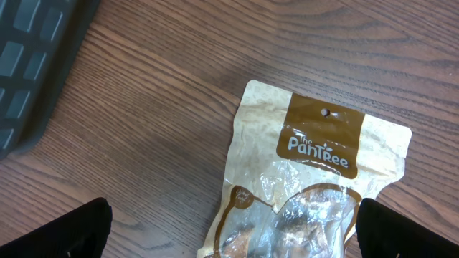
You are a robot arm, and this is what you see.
Input: lateral delta fingertips to the tan snack bag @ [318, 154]
In centimeters, please. Leave out the unit. Positive means right.
Output: 7.5
Input: Is the tan snack bag beyond where the jaws end up after a 20 centimeters advance along their pointing direction? (Y/N)
Output: N
